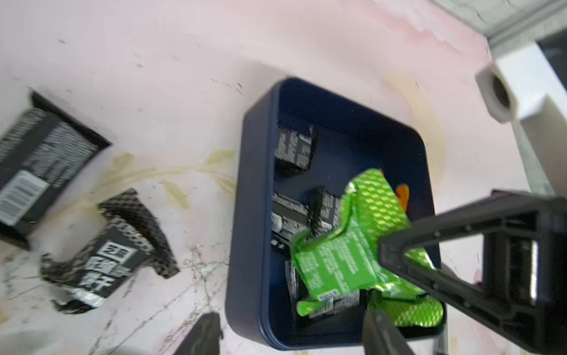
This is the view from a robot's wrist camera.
Between pixel (25, 195) and pixel (246, 145), which is further from where the shot was taken? Return JSON.
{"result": "pixel (246, 145)"}

Between pixel (363, 39) and pixel (538, 137), which is further from where the shot was taken? Return JSON.
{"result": "pixel (363, 39)"}

Between pixel (303, 64) and pixel (94, 218), which is further from where the shot was taken? Return JSON.
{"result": "pixel (303, 64)"}

what is distance between pixel (363, 39) and pixel (246, 145)
(in metres) Return JSON.
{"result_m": 0.262}

So how far is pixel (538, 137) from pixel (336, 270) (metres)? Return JSON.
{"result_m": 0.133}

Compute the depth of pixel (336, 270) in camera coordinates. (in metres) Return JSON.
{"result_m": 0.192}

How far apart, point to point, are pixel (25, 195) and pixel (94, 218) (metres)? Return JSON.
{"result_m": 0.039}

